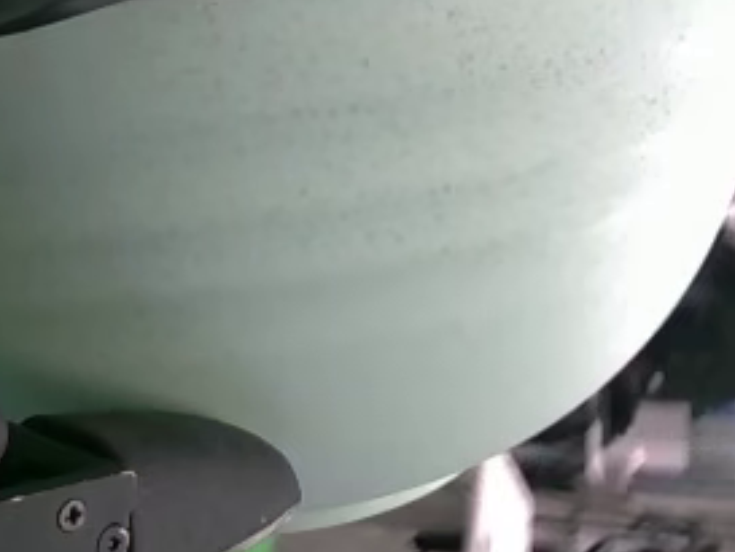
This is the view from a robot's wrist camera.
From where the picture was taken, the spot at <671, 480> is about 492.8 cm away.
In camera coordinates, the spot at <518, 332> has a depth of 14.7 cm.
The distance of the spot at <386, 378> from the spot at <100, 100> is about 5.4 cm.
Looking at the spot at <100, 100> and the spot at <386, 378>, the camera sits closer to the spot at <100, 100>.
Along the camera's viewing axis, the spot at <205, 254> is 12.8 cm out.
The estimated depth of the spot at <60, 335> from the camera is 13.4 cm.
